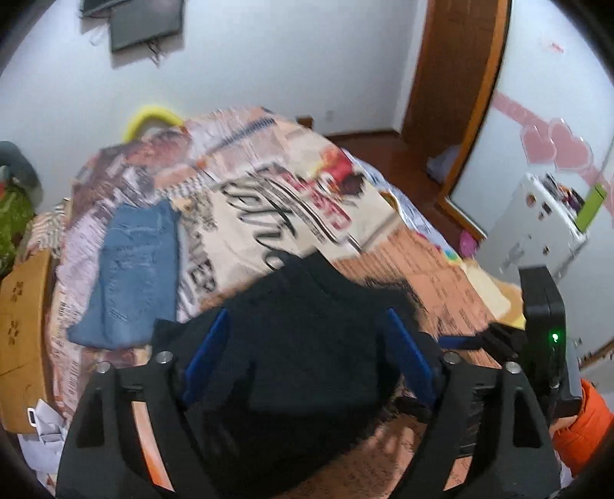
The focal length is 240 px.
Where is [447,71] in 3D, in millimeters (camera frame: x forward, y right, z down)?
(1273, 1144, -1451)

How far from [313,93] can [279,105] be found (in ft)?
0.921

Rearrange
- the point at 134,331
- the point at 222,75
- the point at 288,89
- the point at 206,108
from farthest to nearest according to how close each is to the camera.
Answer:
the point at 288,89
the point at 206,108
the point at 222,75
the point at 134,331

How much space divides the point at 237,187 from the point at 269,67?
4.009 feet

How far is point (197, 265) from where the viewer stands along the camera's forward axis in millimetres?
320

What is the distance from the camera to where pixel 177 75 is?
0.878 meters

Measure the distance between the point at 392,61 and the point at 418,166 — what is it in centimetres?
98.4

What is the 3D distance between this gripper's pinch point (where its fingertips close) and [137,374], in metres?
0.095

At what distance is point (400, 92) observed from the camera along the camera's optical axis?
1787 millimetres

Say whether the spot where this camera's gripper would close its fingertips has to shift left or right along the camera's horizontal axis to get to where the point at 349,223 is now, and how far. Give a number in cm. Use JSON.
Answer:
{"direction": "right", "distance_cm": 7.2}

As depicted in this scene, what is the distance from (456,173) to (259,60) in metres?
1.348

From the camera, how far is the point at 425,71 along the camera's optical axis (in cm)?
144.0

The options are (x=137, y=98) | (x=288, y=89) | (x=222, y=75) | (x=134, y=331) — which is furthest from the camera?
(x=288, y=89)

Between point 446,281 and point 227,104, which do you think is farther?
point 227,104

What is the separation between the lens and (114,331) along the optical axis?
270mm

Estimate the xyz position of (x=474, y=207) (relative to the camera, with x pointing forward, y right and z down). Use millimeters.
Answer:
(1144, 992, -242)

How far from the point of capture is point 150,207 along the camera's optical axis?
429mm

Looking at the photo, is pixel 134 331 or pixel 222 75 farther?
pixel 222 75

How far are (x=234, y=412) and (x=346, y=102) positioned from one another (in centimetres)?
199.2

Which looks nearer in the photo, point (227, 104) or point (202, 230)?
point (202, 230)

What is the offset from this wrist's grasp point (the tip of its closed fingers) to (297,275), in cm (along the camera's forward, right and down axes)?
(15.0, -1.2, -0.1)

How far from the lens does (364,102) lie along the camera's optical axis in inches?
66.86

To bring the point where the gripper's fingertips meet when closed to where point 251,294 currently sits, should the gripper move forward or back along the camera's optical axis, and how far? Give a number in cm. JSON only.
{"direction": "forward", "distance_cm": 13.3}

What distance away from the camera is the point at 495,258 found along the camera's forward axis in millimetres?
787

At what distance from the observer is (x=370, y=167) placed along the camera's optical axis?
56.5cm

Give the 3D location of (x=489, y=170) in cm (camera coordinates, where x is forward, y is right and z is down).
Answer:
(96.1, 99.1, -42.1)

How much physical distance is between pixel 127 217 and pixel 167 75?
103.8cm
